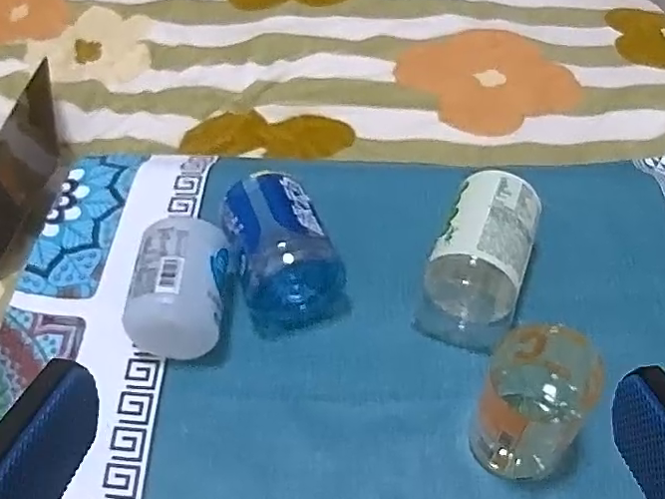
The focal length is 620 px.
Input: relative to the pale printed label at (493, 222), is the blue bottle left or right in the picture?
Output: left
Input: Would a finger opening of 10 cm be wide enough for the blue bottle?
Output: yes
